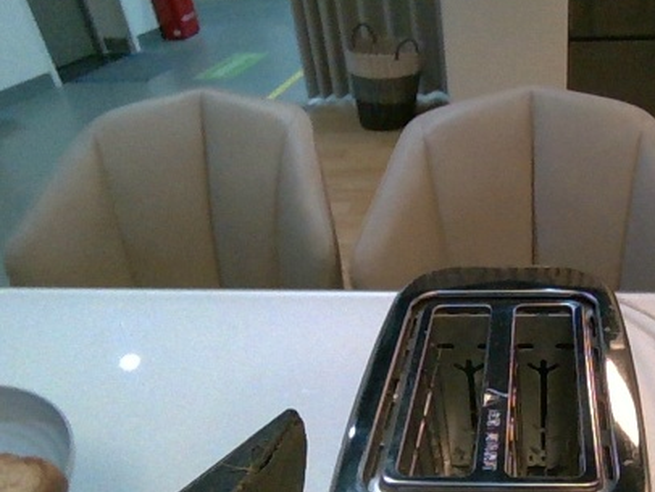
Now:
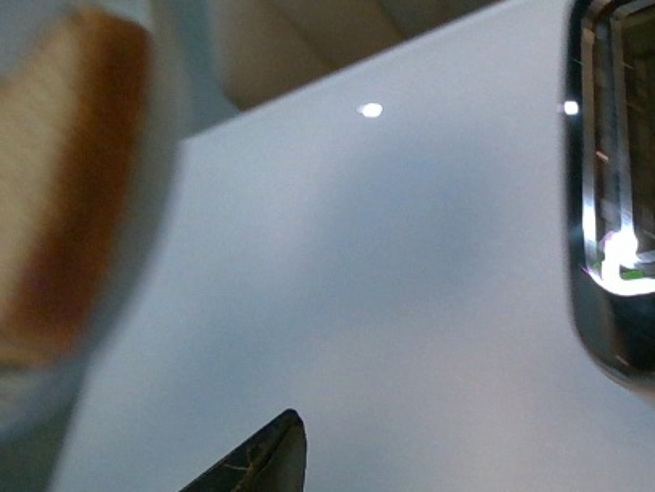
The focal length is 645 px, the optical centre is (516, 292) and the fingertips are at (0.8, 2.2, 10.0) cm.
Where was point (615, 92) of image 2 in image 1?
[418, 356]
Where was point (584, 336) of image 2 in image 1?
out of view
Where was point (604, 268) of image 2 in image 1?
[368, 477]
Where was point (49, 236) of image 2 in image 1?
out of view
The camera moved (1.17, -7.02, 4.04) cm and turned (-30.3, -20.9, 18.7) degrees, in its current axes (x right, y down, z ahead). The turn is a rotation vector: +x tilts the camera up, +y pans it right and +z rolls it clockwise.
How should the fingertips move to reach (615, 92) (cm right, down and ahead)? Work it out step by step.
In image 1: (418, 356)
Lens distortion: small
Without the rotation = (418, 356) rotated by (30.3, 20.9, -18.7) degrees = (627, -13)
Shift in y = -13 − 92 = -105 px
Pixels from centre = -13 − 292 = -305 px
Depth = (focal length × move down − pixels from centre × move ahead) / shift = (645 × (-7.02) − (-305) × 4.04) / (-105) = (-4527.9 − (-1232.2)) / (-105) = -3295.7 / (-105) = 31.4 cm
Right of the camera = (x − centre x) × depth / focal length = (615 − 516) × 31.4 / 645 = 4.8 cm
Down from the camera = (y − centre y) × depth / focal length = (92 − 292) × 31.4 / 645 = -9.7 cm
Offset = (right, down, depth) − fingertips = (4.8, -9.7, 31.4) − (0.8, 2.2, 10.0) = (4.0, -11.9, 21.4) cm
Between the fingers? no
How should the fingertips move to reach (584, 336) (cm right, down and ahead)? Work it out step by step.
In image 1: out of view, so can't triangulate
Depth ≈ 28.5 cm
Right of the camera = (x − centre x) × depth / focal length = (584 − 516) × 28.5 / 645 = 3.0 cm
Down from the camera = (y − centre y) × depth / focal length = (336 − 292) × 28.5 / 645 = 1.9 cm
Offset = (right, down, depth) − fingertips = (3.0, 1.9, 28.5) − (0.8, 2.2, 10.0) = (2.2, -0.3, 18.5) cm
Between the fingers? no
